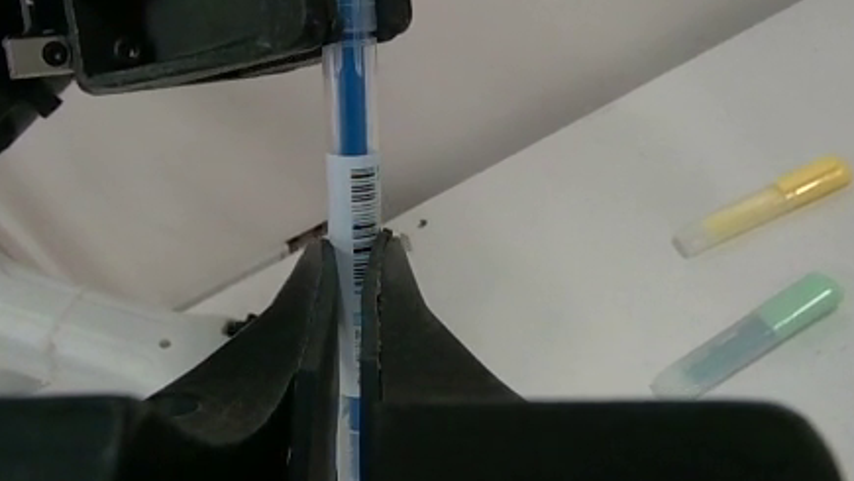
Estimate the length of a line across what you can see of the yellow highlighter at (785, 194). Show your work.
Physical size ≈ 12.3 cm
Endpoints: (674, 244), (850, 166)
Size in the image = √((850 − 674)² + (244 − 166)²) = 193 px
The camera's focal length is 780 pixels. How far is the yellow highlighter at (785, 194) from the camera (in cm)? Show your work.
Distance from the camera = focal length × physical size / size in the image = 780 × 12.3 / 193 = 49.7 cm
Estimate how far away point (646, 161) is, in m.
0.62
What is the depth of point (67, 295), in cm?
46.5
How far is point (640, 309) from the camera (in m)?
0.52
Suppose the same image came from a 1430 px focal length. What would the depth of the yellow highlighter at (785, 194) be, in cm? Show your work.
Distance from the camera = focal length × physical size / size in the image = 1430 × 12.3 / 193 = 91.1 cm
